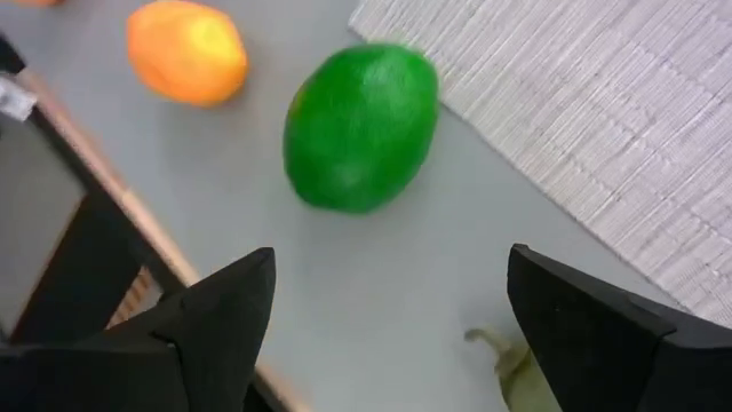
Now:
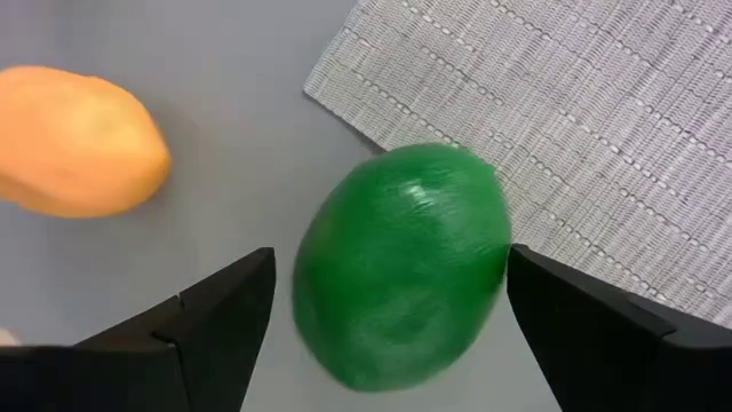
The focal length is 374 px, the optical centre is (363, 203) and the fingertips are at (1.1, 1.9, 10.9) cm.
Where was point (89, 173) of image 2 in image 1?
[197, 65]
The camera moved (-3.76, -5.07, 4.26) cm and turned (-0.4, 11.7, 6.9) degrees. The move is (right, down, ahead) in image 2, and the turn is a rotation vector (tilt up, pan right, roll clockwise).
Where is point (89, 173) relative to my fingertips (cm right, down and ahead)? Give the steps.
In image 1: (197, 65)
Lens distortion: small
With the camera's turn undone = (197, 65) rotated by (0.4, -11.7, -6.9) degrees = (76, 73)
Parallax in y = 73 - 173 = -100 px
Pixels from centre = 73 - 203 = -130 px
Depth = (focal length * move down - pixels from centre * move ahead) / parallax = (374 * (-5.07) - (-130) * 4.26) / (-100) = (-1896.18 - (-553.8)) / (-100) = -1342.38 / (-100) = 13.4 cm
Right of the camera = (x - centre x) * depth / focal length = (89 - 363) * 13.4 / 374 = -9.8 cm
Down from the camera = (y - centre y) * depth / focal length = (173 - 203) * 13.4 / 374 = -1.1 cm
Offset = (right, down, depth) - fingertips = (-9.8, -1.1, 13.4) - (1.1, 1.9, 10.9) = (-10.9, -3.0, 2.5) cm
Would the fingertips close on that exact spot? no
